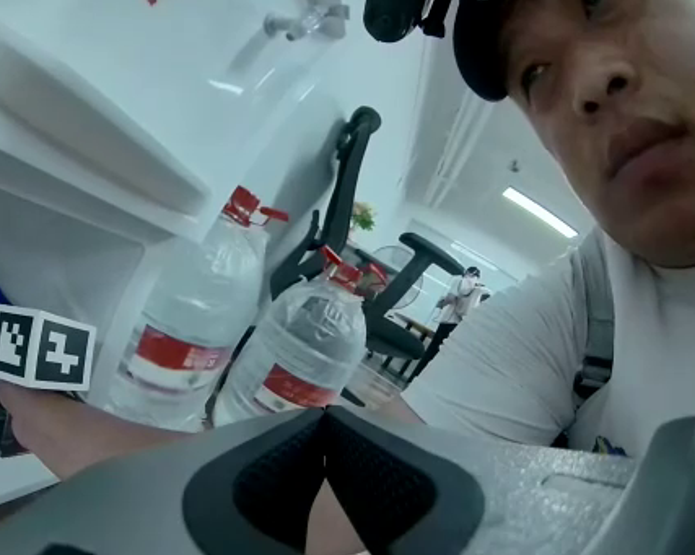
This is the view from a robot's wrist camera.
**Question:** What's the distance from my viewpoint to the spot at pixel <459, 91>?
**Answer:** 8 feet

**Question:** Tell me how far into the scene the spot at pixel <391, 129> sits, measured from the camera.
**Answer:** 6 feet

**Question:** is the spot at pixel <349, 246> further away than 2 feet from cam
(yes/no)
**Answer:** yes

